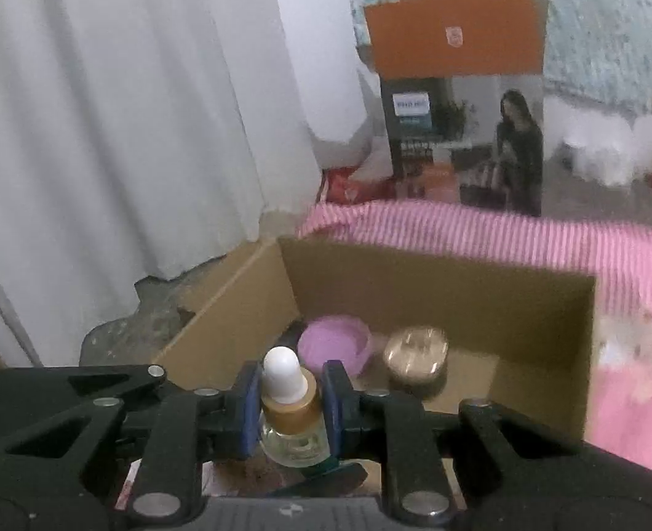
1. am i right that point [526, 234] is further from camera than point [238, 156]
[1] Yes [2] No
[2] No
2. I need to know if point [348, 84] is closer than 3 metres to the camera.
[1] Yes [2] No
[1] Yes
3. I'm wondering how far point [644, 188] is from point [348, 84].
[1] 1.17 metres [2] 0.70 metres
[1] 1.17 metres
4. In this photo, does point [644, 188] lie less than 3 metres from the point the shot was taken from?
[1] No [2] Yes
[2] Yes
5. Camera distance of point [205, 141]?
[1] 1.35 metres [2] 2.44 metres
[1] 1.35 metres
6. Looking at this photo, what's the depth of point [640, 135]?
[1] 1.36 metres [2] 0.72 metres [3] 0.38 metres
[1] 1.36 metres
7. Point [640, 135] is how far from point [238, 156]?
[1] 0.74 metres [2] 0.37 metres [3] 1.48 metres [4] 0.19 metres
[3] 1.48 metres
